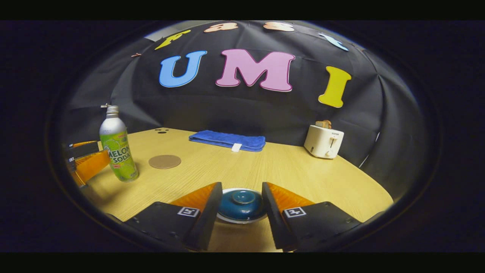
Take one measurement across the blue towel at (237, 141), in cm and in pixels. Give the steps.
Real size ≈ 34.2 cm
Opposite edges: (189, 136), (264, 144)
Size in pixels = √((264 - 189)² + (144 - 136)²) = 75 px
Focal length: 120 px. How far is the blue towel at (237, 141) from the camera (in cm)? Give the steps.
Distance from the camera = focal length × real size / size in pixels = 120 × 34.2 / 75 = 54.7 cm
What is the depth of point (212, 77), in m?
0.441
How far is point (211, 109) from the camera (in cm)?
54.3
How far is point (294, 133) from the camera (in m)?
0.559
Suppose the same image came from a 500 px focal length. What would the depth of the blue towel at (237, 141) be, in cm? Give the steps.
Distance from the camera = focal length × real size / size in pixels = 500 × 34.2 / 75 = 228.0 cm
